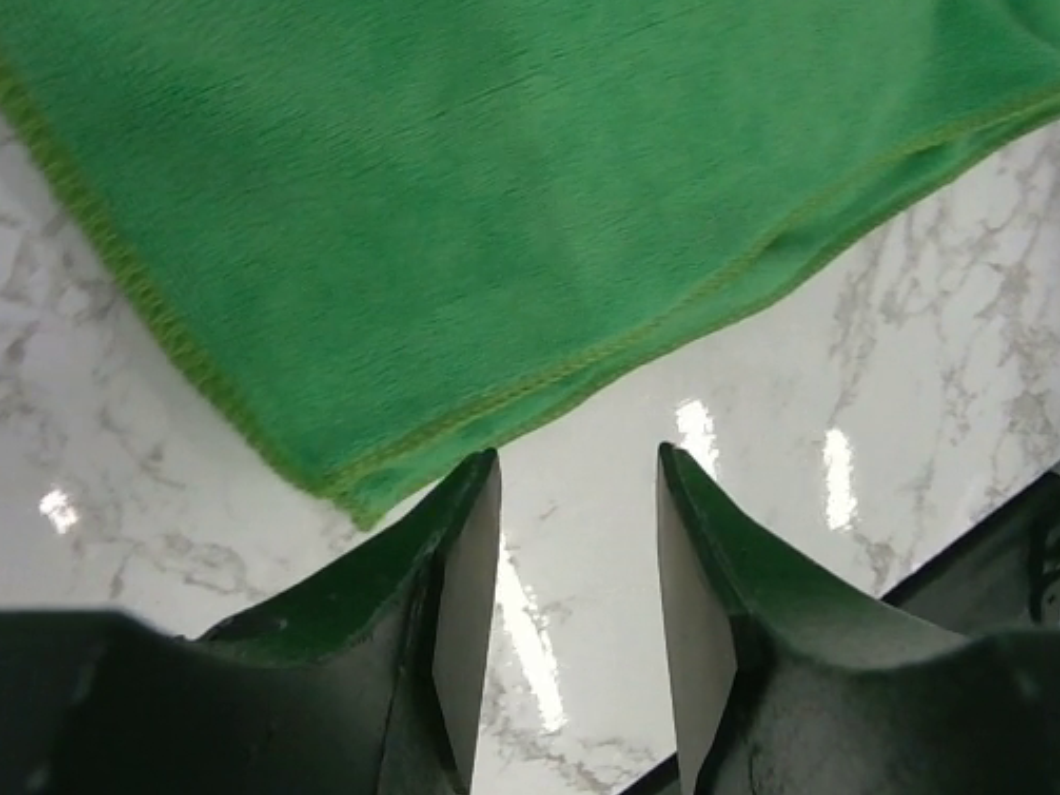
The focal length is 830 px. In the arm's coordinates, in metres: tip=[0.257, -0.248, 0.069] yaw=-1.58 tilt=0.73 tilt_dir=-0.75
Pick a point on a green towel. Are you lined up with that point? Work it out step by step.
Green towel: pixel (428, 142)
Going straight down, the gripper lands at: (459, 381)
Gap right in the image ≈ -0.002 m
Gap up in the image ≈ 0.054 m
Image right, in the arm's axes = (cos(yaw), sin(yaw)) = (cos(-1.58), sin(-1.58)) = (-0.009, -1.000)
Image up, in the arm's axes = (-sin(yaw), cos(yaw)) = (1.000, -0.009)
Move = gap right × image right + gap up × image up = -0.002 × (-0.009, -1.000) + 0.054 × (1.000, -0.009) = (0.054, 0.002) m
Target = tip + move = (0.257, -0.248) + (0.054, 0.002) = (0.311, -0.246) m
Length of the move = √(0.054² + 0.002²) = 0.054 m
Lined up (within 0.02 m)? 0.054 ≥ 0.02, so no
